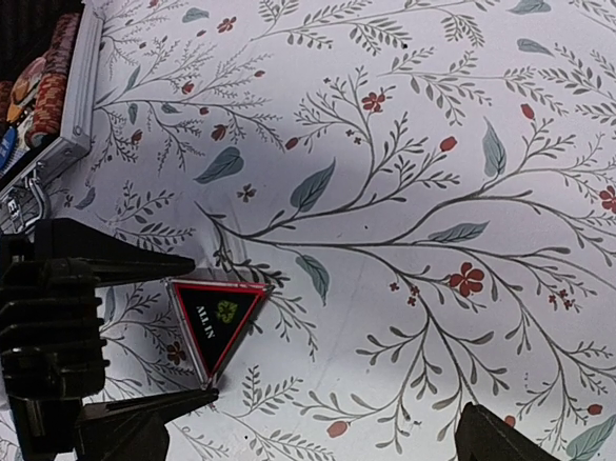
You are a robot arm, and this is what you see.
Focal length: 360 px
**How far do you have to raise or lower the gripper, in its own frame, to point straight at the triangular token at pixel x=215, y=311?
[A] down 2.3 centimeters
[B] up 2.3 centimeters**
A

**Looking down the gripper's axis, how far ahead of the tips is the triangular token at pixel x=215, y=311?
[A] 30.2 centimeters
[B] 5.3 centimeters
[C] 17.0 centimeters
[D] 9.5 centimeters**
D

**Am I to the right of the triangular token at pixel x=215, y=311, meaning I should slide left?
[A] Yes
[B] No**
A

